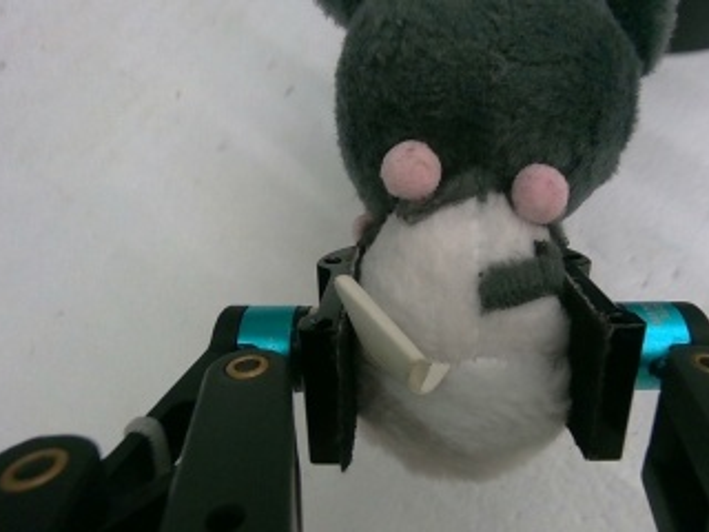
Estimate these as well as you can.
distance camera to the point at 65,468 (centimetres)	5.5
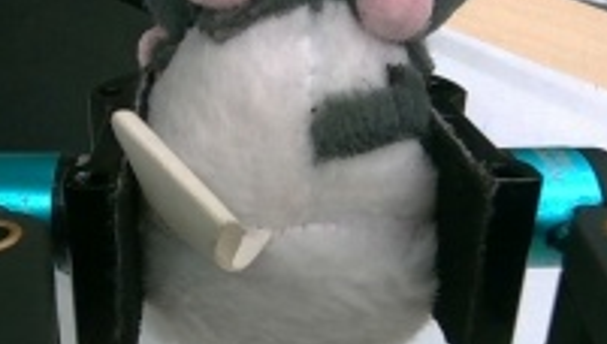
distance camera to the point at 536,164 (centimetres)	9.0
